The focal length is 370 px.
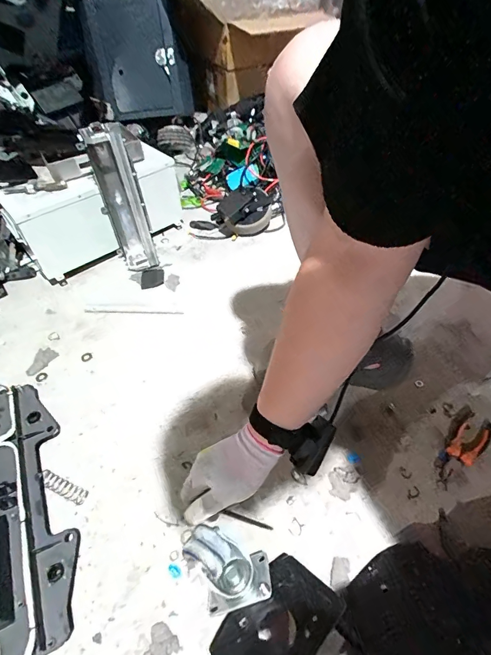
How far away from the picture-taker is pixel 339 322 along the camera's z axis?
383 millimetres

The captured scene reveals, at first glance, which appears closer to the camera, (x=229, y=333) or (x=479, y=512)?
(x=479, y=512)

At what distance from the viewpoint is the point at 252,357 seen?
82.3 centimetres

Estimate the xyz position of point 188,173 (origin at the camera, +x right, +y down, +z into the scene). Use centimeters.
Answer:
(-20.6, -55.5, 134.0)

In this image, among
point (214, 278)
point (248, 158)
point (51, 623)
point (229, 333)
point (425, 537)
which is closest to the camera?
point (51, 623)

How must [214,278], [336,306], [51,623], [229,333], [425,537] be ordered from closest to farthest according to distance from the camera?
[336,306] → [51,623] → [425,537] → [229,333] → [214,278]

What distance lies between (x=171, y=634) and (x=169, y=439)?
28.3 centimetres

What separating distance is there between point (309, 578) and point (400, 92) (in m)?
0.58

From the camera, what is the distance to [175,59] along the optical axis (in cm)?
142.5

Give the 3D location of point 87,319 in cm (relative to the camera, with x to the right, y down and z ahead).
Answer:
(-38.7, -1.9, 90.9)

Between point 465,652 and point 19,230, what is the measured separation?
1.07m

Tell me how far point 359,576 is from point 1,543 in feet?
1.75

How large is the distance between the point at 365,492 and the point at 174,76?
62.34 inches

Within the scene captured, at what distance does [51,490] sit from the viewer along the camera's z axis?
64.1cm

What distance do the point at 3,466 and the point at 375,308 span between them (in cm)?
65.8

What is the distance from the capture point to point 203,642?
504 mm

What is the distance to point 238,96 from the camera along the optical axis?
1.46 m

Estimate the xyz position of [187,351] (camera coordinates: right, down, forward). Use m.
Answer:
(-0.132, 0.053, 0.843)

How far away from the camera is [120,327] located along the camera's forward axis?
2.910ft

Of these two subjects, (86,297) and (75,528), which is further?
(86,297)

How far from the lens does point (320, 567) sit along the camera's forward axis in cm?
55.6

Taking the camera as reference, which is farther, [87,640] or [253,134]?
[253,134]

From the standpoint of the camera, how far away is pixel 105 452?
0.69 meters
